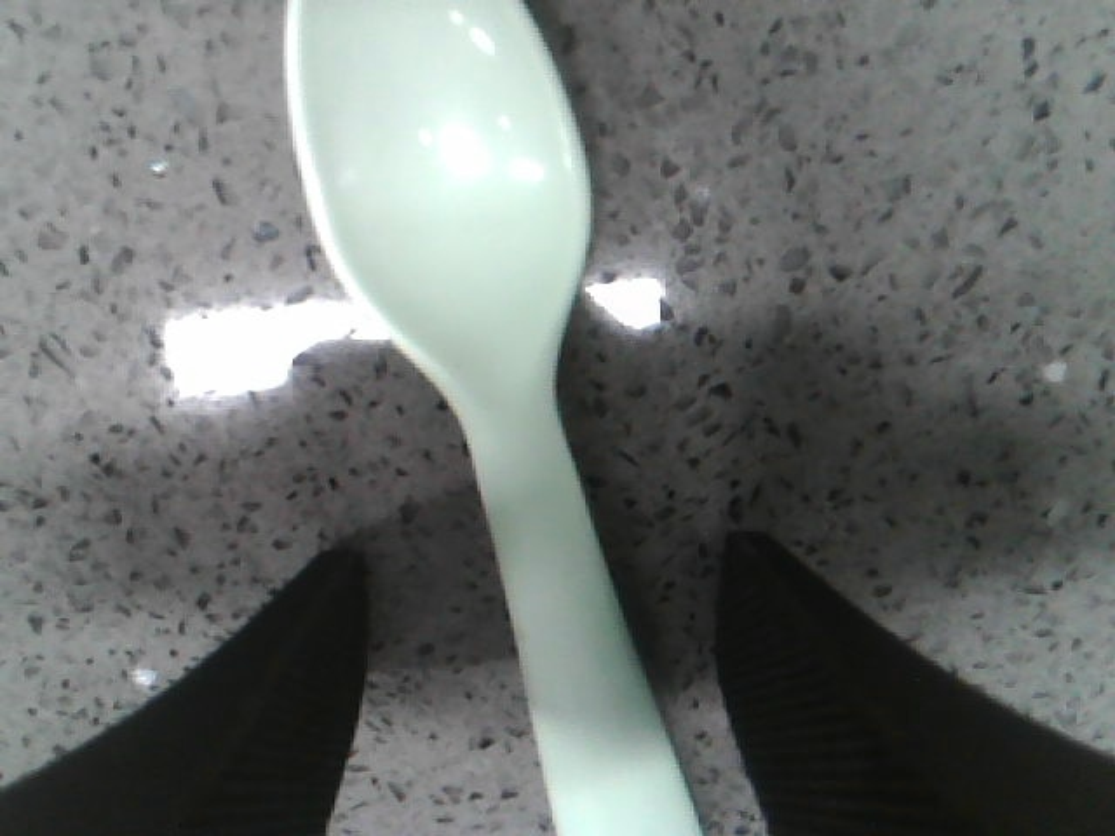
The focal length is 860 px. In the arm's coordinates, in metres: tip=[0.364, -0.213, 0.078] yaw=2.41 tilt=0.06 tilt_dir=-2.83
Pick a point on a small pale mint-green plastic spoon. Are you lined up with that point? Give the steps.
Small pale mint-green plastic spoon: at (439, 152)
Where the gripper would land: (543, 596)
Offset right in the image ≈ -0.014 m
Offset up in the image ≈ 0.060 m
Image right, in the arm's axes = (cos(yaw), sin(yaw)) = (cos(2.41), sin(2.41)) = (-0.744, 0.668)
Image up, in the arm's axes = (-sin(yaw), cos(yaw)) = (-0.668, -0.744)
Move = offset right * image right + offset up * image up = -0.014 * (-0.744, 0.668) + 0.060 * (-0.668, -0.744) = (-0.030, -0.054) m
New position = tip + move = (0.364, -0.213) + (-0.030, -0.054) = (0.334, -0.267) m
Length of the move = sqrt((-0.030)^2 + (-0.054)^2) = 0.062 m
Lined up (within 0.02 m)? 0.062 >= 0.02, so no
